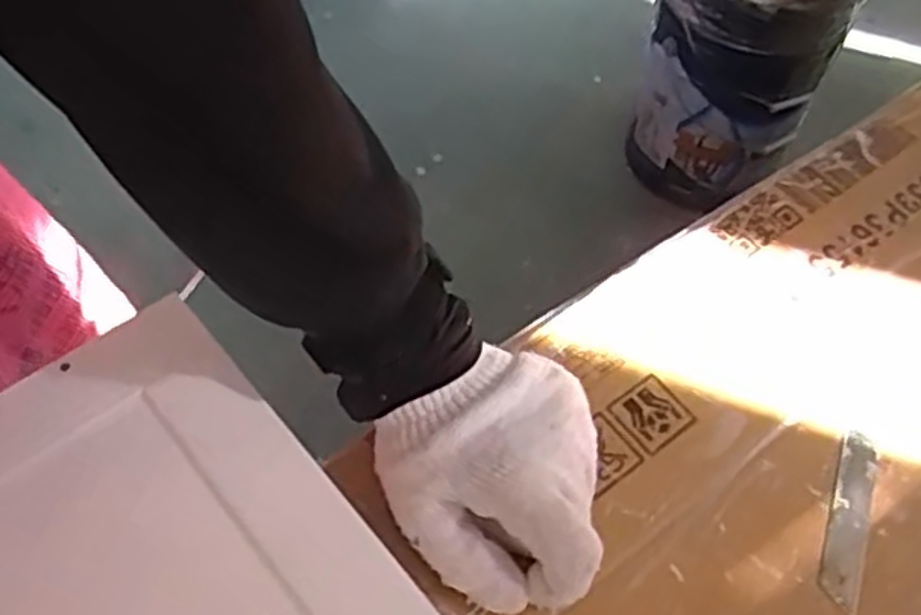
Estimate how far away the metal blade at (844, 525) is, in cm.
40.8
